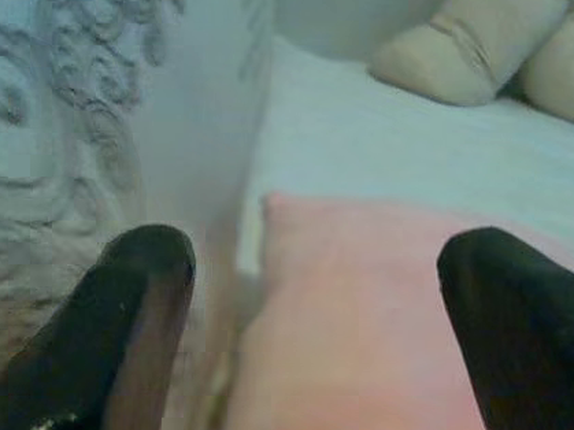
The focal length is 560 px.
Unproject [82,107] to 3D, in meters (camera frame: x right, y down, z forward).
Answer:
(-0.063, -0.033, 0.170)

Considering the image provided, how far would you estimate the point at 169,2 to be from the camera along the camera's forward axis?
0.264 metres

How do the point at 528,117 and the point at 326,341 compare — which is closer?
the point at 326,341

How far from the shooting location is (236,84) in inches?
16.41

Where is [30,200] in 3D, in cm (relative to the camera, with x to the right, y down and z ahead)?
(-6.4, -0.4, 13.7)

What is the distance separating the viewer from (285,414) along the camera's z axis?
8.27 inches

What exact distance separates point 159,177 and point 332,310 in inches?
3.87

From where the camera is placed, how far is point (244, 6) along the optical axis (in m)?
0.500

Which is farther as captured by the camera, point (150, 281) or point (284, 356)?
point (284, 356)

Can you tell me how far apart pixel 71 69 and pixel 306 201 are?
0.206 meters

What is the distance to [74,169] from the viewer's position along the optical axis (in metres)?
0.159

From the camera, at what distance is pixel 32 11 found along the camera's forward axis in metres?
0.149

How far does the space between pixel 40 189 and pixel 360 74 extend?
90.8cm

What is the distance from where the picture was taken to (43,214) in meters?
0.141

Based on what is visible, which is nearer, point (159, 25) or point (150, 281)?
point (150, 281)

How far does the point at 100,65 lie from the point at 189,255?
0.359 ft

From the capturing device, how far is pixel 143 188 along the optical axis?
8.11 inches

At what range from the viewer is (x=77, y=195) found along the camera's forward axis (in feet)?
0.519

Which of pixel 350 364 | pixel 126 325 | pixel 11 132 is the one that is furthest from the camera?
pixel 350 364

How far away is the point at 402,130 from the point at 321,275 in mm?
565

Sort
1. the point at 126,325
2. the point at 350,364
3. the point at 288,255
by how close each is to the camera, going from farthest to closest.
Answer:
the point at 288,255 > the point at 350,364 > the point at 126,325

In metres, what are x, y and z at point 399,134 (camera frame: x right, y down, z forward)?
(0.157, -0.113, 0.787)

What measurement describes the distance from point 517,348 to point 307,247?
23.0cm
